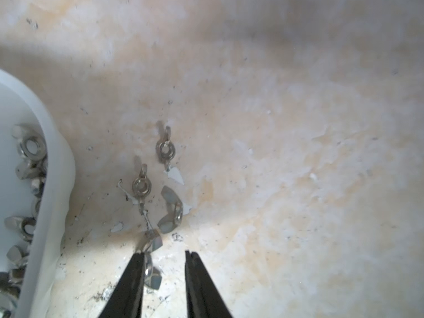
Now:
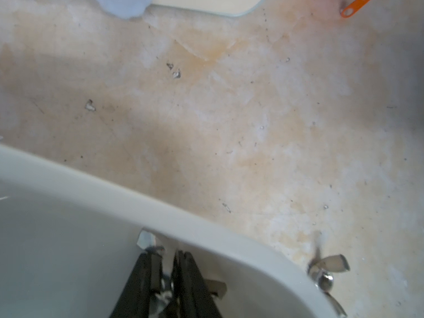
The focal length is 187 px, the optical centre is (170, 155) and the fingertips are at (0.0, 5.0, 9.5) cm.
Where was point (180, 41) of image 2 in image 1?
[35, 3]
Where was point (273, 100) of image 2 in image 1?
[117, 32]
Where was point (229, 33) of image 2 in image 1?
out of view
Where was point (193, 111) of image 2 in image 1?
[50, 49]
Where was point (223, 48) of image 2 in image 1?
[71, 2]
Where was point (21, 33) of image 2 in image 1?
out of view
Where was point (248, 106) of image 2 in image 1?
[95, 39]
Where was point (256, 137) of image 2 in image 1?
[104, 60]
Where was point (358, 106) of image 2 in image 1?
[195, 25]
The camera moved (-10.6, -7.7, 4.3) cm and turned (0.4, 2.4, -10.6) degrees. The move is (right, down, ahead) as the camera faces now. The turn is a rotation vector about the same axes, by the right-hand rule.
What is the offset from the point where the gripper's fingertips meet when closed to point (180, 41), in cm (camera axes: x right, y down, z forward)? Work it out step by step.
Match in image 1: (35, 3)
Lens distortion: small
Corrected for the turn = (35, 3) rotated by (-0.4, -2.4, 10.6) degrees = (55, -23)
Shift in x = 55 - 180 = -125 px
Pixels from centre = 55 - 170 = -115 px
Depth = (focal length × move right - pixels from centre × move ahead) / shift = (187 × (-10.6) - (-115) × 4.3) / (-125) = (-1982.2 - (-494.5)) / (-125) = -1487.7 / (-125) = 11.9 cm
Right of the camera ≈ 0.7 cm
Down from the camera ≈ -6.8 cm
Offset = (right, down, depth) - fingertips = (0.7, -6.8, 11.9) - (0.0, 5.0, 9.5) = (0.7, -11.8, 2.4) cm
Between the fingers? no
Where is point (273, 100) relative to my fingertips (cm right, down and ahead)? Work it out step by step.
Match in image 1: (117, 32)
Lens distortion: small
Corrected for the turn = (117, 32) rotated by (-0.4, -2.4, 10.6) degrees = (132, 24)
Shift in x = 132 - 273 = -141 px
Pixels from centre = 132 - 170 = -38 px
Depth = (focal length × move right - pixels from centre × move ahead) / shift = (187 × (-10.6) - (-38) × 4.3) / (-141) = (-1982.2 - (-163.4)) / (-141) = -1818.8 / (-141) = 12.9 cm
Right of the camera ≈ 7.1 cm
Down from the camera ≈ -3.5 cm
Offset = (right, down, depth) - fingertips = (7.1, -3.5, 12.9) - (0.0, 5.0, 9.5) = (7.1, -8.5, 3.4) cm
Between the fingers? no
